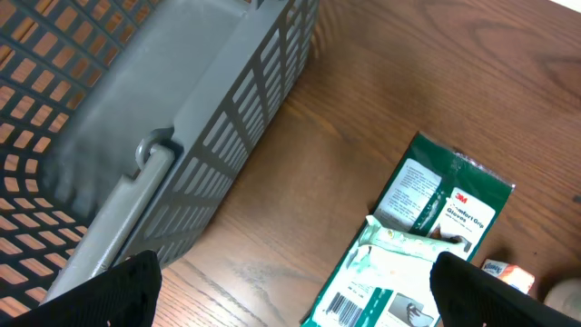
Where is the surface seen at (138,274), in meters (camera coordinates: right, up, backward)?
(-0.046, -0.033, -0.086)

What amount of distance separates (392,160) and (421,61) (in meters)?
0.159

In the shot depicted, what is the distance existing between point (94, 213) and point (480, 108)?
1.789 ft

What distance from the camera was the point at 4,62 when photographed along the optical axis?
0.963 feet

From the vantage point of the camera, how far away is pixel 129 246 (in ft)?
0.466

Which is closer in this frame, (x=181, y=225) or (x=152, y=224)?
(x=152, y=224)

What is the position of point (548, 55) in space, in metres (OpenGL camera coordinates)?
(0.377, 0.160, -0.431)

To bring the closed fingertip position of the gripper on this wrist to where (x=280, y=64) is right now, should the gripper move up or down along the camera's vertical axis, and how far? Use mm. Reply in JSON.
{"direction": "up", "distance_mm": 121}

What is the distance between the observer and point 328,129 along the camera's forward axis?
0.416 metres

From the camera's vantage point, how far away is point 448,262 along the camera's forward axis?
8.5cm

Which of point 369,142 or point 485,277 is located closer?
point 485,277

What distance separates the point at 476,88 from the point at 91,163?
548 mm

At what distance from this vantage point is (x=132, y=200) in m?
0.133

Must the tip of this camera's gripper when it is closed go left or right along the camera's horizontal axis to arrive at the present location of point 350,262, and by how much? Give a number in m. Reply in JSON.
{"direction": "right", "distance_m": 0.073}

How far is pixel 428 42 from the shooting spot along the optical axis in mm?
440

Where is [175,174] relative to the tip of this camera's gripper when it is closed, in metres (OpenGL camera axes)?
(-0.058, 0.028, -0.053)

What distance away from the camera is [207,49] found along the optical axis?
16.53 inches

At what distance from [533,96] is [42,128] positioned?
2.174 feet

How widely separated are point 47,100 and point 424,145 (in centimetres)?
47.7

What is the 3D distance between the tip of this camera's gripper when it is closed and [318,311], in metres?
0.305

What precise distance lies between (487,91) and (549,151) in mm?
115

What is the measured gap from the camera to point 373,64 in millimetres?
434

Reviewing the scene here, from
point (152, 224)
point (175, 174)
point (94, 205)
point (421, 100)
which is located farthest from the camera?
point (421, 100)

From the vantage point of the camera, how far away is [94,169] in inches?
15.39

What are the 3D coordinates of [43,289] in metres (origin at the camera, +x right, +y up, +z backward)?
(-0.215, -0.108, -0.251)

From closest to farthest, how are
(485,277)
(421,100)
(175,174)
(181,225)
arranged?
(485,277), (175,174), (181,225), (421,100)
